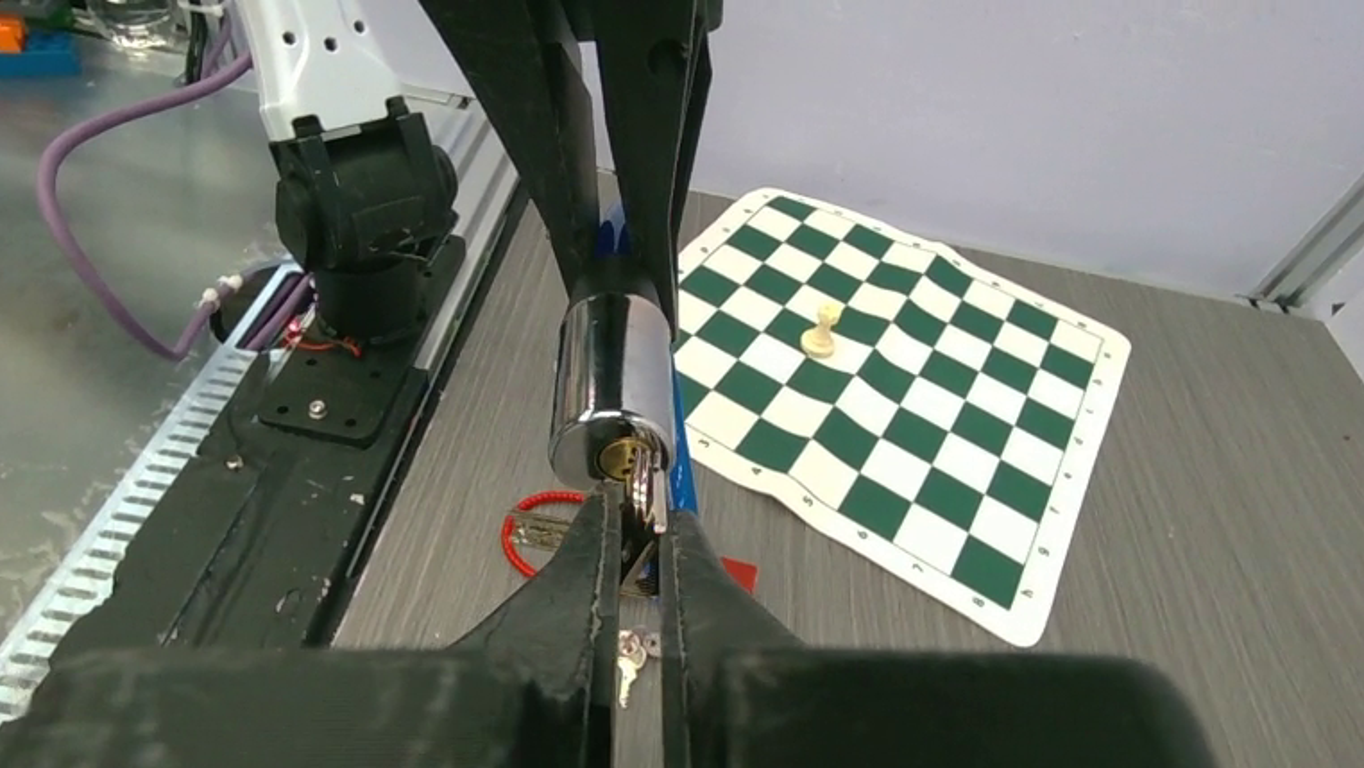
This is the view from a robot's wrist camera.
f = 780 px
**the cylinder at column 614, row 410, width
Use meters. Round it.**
0.02 m

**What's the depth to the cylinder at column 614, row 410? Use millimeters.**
142 mm

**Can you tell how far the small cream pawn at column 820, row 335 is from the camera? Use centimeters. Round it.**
55 cm

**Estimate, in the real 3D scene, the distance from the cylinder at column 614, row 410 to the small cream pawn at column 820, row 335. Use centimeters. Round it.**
43 cm

